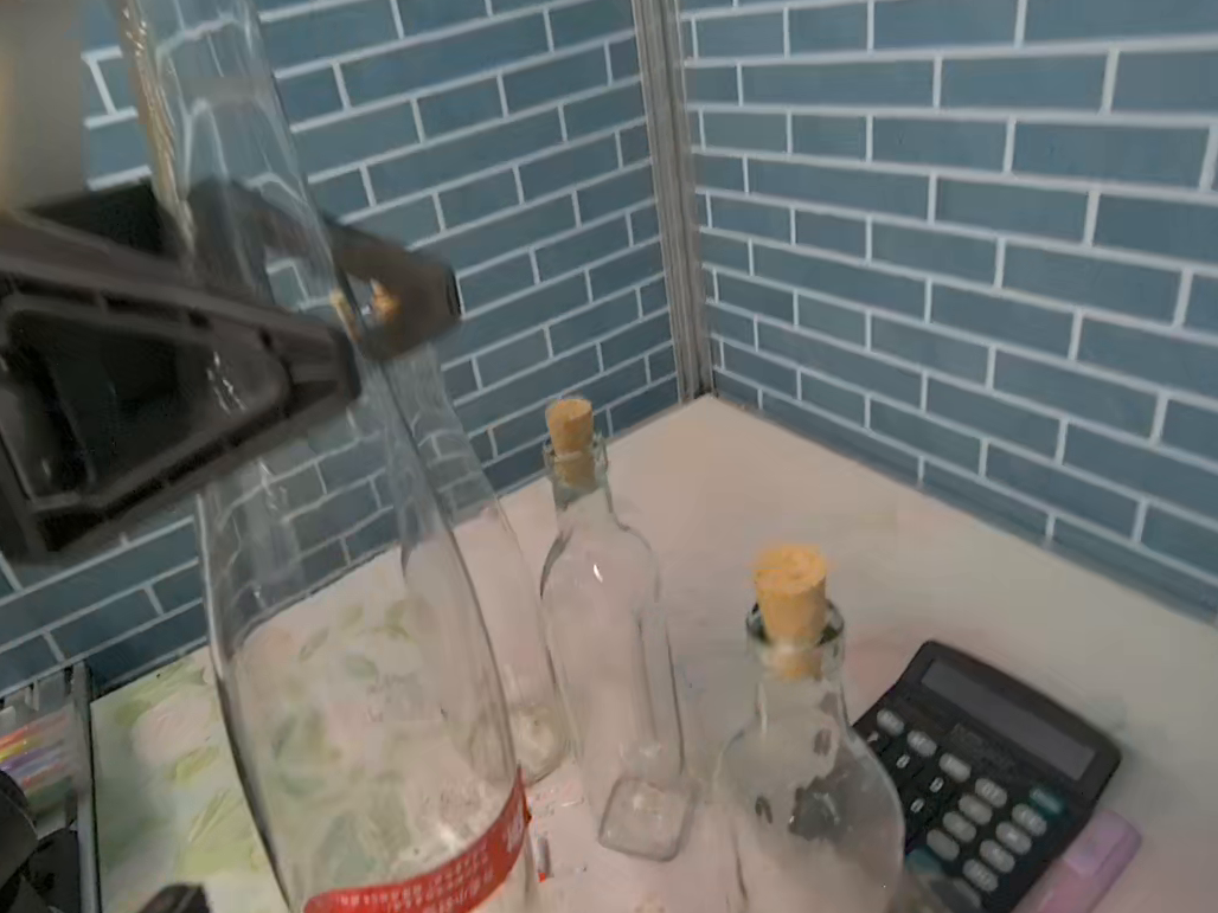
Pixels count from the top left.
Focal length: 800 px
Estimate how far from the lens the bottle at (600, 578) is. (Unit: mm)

405 millimeters.

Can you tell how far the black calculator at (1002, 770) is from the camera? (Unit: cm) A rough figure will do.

46 centimeters.

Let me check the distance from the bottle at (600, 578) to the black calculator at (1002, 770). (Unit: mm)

269 millimeters.

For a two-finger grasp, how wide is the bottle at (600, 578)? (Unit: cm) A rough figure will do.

6 centimeters.

